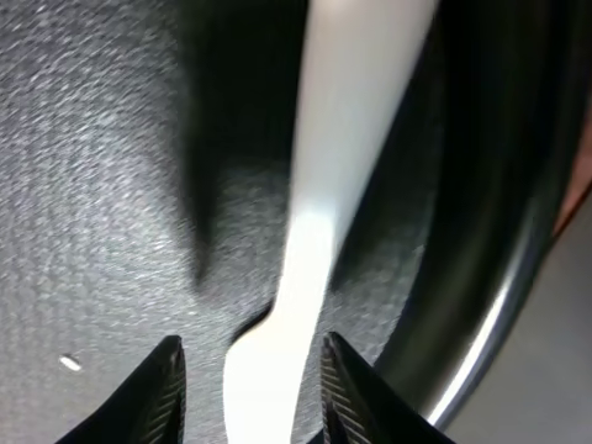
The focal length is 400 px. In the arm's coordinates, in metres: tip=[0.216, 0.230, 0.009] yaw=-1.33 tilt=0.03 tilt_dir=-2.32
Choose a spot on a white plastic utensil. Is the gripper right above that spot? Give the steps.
White plastic utensil: at (364, 32)
Where the gripper would land: (251, 321)
Error right in the picture: about 0.022 m
Error up in the picture: about 0.071 m
Picture right, in the arm's axes = (cos(yaw), sin(yaw)) = (cos(-1.33), sin(-1.33)) = (0.238, -0.971)
Picture up, in the arm's axes = (-sin(yaw), cos(yaw)) = (0.971, 0.238)
Move = error right * picture right + error up * picture up = 0.022 * (0.238, -0.971) + 0.071 * (0.971, 0.238) = (0.074, -0.004) m
New position = tip + move = (0.216, 0.230) + (0.074, -0.004) = (0.290, 0.226) m
Distance to move = sqrt(0.074^2 + (-0.004)^2) = 0.074 m
Lined up (within 0.02 m)? 0.074 >= 0.02, so no
